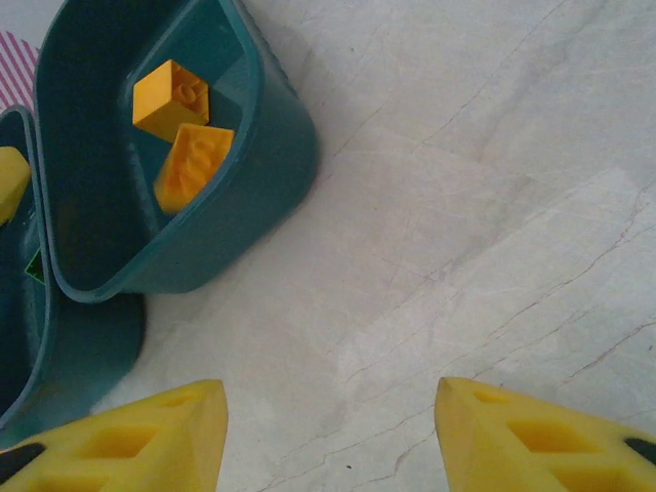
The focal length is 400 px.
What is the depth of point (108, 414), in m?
0.072
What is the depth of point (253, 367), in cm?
21.5
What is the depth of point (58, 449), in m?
0.062
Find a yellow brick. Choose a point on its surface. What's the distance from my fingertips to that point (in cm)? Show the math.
Where the fingertips would meet: pixel (329, 399), depth ≈ 9.3 cm
Yellow brick: pixel (171, 97), depth ≈ 24.7 cm
Forward = object depth - fingertip depth = 24.7 - 9.3 = 15.4 cm
Right of the fingertips ≈ -9.5 cm
Down from the fingertips ≈ -12.7 cm
Distance = √(forward² + right² + down²) = √(15.4² + (-9.5)² + (-12.7)²) = 22.1 cm
